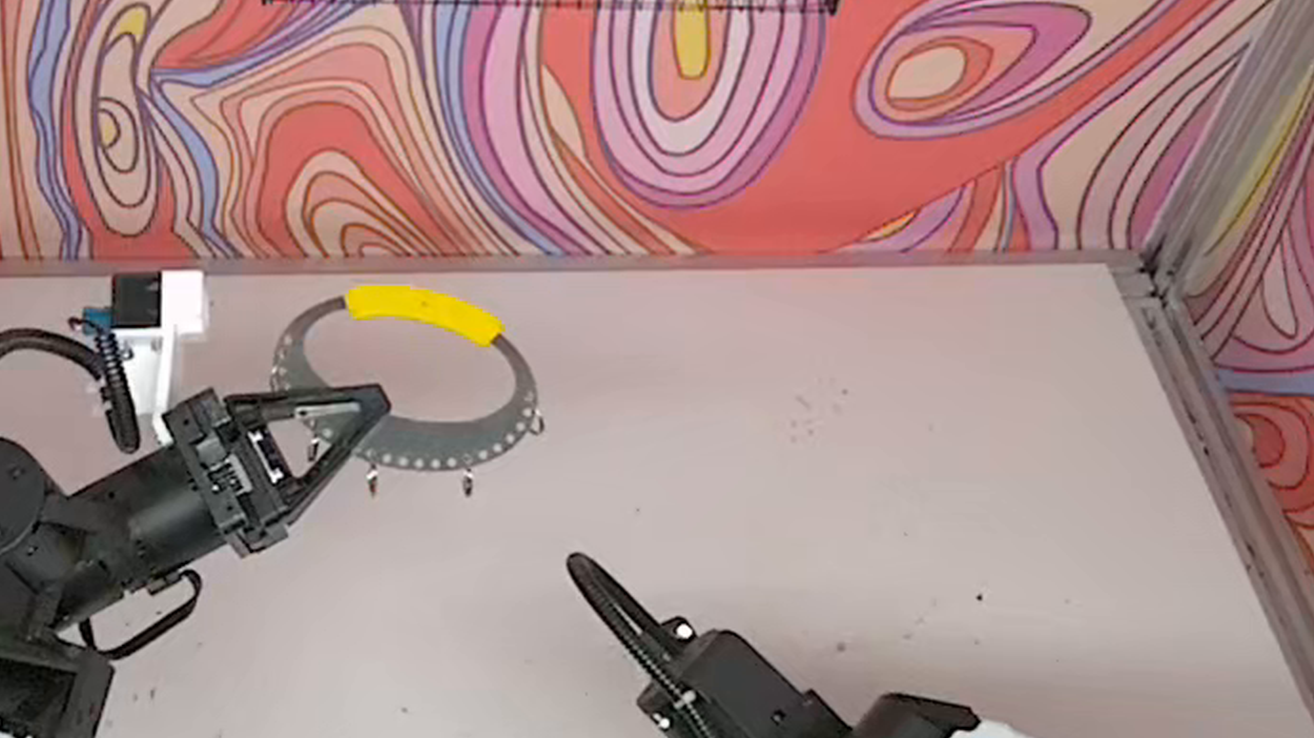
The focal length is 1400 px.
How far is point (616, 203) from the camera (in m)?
1.244
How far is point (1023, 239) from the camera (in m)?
1.287
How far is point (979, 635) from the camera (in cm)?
101.9
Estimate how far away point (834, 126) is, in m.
1.192
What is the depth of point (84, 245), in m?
1.266
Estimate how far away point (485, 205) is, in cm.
124.5
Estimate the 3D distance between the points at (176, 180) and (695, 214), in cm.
45.8
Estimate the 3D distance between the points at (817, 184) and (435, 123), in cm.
34.4
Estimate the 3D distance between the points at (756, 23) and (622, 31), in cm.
10.7
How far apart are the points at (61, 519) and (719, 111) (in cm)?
75.1
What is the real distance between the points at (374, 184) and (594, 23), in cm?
24.0
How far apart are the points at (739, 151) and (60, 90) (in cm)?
57.3
